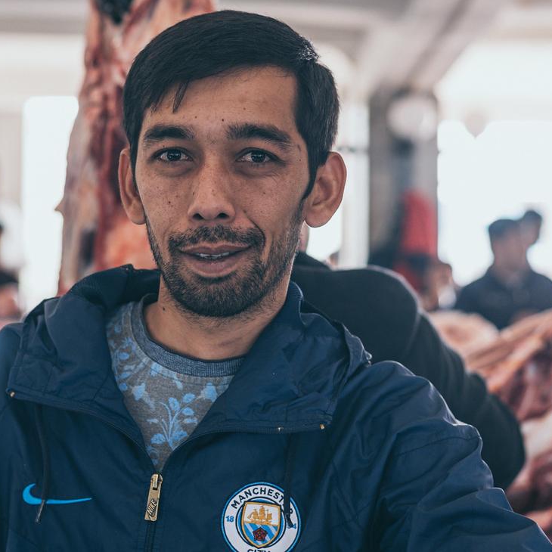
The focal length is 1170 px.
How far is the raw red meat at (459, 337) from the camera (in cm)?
340.4
